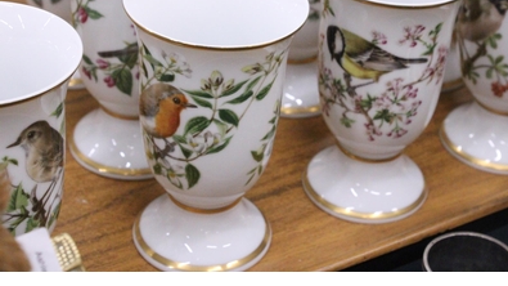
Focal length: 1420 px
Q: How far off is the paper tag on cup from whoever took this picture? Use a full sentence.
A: The estimated depth of the paper tag on cup from the camera is 54.5 centimetres.
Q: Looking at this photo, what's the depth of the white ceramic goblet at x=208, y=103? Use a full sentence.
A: The photo places the white ceramic goblet at x=208, y=103 at a depth of 61.9 centimetres.
